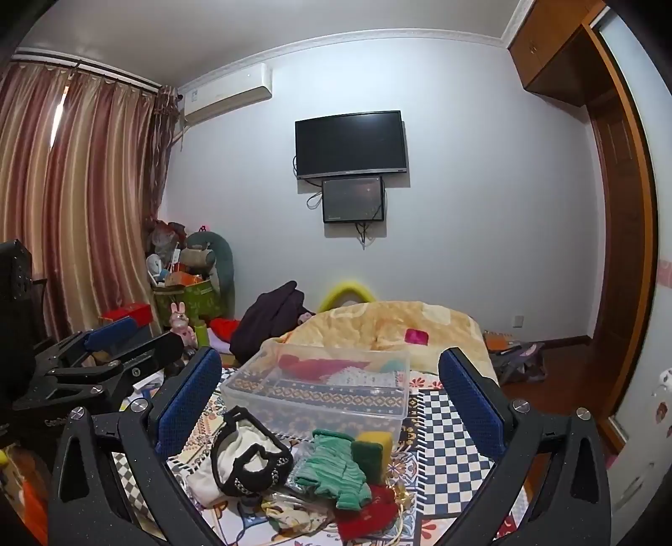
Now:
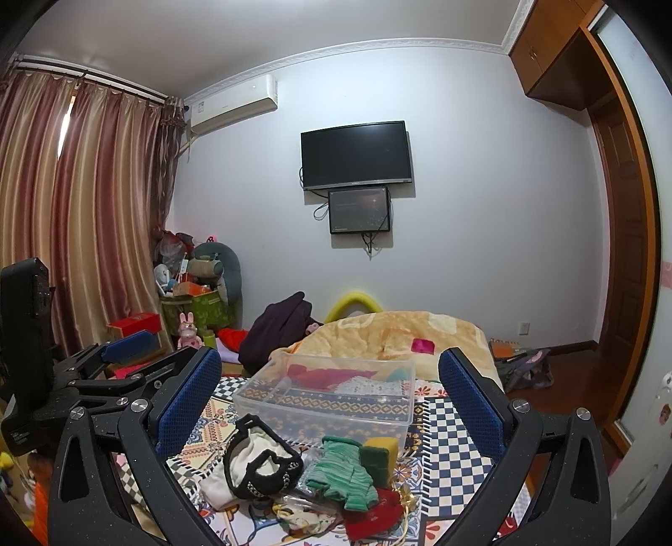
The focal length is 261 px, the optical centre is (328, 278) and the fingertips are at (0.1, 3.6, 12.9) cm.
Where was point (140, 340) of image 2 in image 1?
[124, 327]
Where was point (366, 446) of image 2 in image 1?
[358, 440]
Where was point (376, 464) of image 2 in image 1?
[369, 459]
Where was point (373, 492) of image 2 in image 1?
[366, 489]
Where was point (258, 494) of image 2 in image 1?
[245, 491]
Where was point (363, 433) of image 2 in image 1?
[356, 426]
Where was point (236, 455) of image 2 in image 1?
[223, 449]
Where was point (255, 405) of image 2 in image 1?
[244, 397]
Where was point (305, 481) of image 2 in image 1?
[295, 478]
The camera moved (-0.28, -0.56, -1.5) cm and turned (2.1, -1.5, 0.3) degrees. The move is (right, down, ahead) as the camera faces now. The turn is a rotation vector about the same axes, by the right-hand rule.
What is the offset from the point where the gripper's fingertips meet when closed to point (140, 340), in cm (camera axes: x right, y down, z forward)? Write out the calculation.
In image 1: (124, 327)
Lens distortion: too large to triangulate
Depth: about 19.5 cm
Right of the camera: about -17.9 cm
Down from the camera: about 5.9 cm
From the fingertips = (right, down, depth) - fingertips = (-17.9, 5.9, 19.5) - (0.1, 3.6, 12.9) = (-18.0, 2.3, 6.6) cm
Between the fingers? no
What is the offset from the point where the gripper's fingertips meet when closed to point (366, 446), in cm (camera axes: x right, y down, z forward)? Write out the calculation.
In image 1: (358, 440)
Lens distortion: too large to triangulate
Depth: about 24.3 cm
Right of the camera: about 4.1 cm
Down from the camera: about 18.6 cm
From the fingertips = (right, down, depth) - fingertips = (4.1, 18.6, 24.3) - (0.1, 3.6, 12.9) = (4.0, 15.0, 11.4) cm
Between the fingers? no
